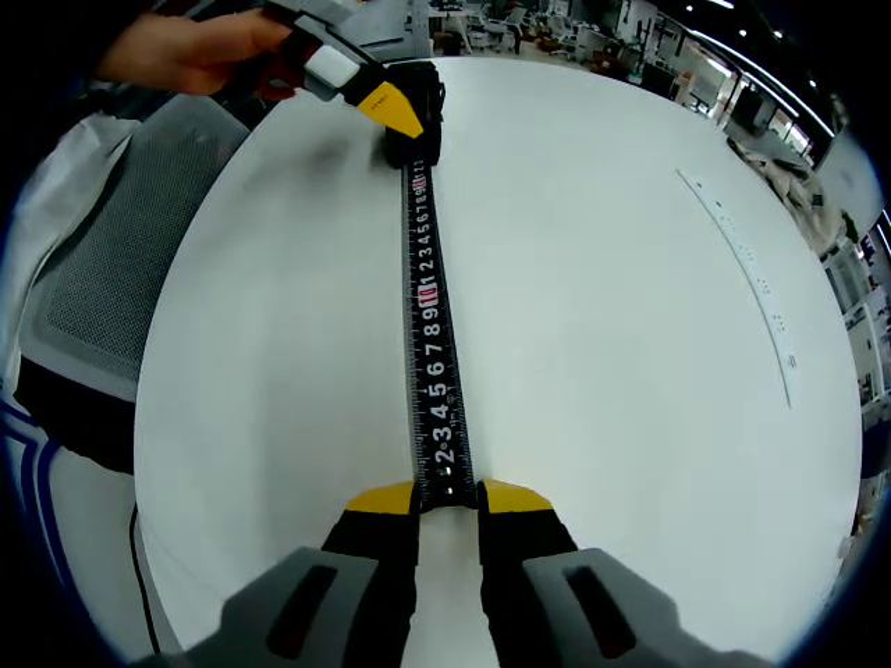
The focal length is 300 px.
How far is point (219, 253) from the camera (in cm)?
18.8
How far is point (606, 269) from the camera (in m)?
0.173
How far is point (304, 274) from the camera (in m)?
0.173
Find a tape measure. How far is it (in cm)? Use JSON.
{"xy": [443, 466], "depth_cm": 11.5}
